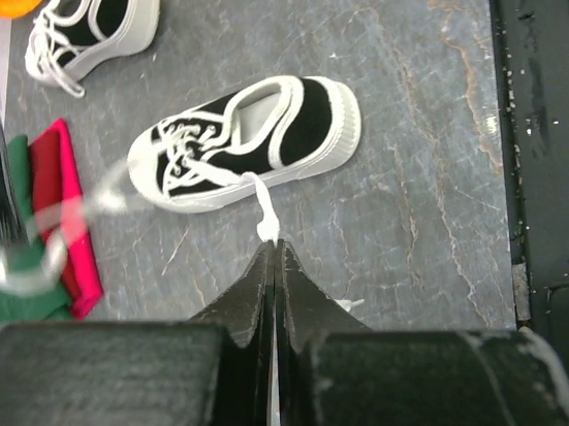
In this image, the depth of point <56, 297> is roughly 18 inches.
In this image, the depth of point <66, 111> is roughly 22 inches.
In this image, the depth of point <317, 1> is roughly 14 inches.
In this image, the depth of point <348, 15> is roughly 14 inches.
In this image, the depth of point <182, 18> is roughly 18 inches.
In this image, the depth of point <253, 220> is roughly 15 inches.
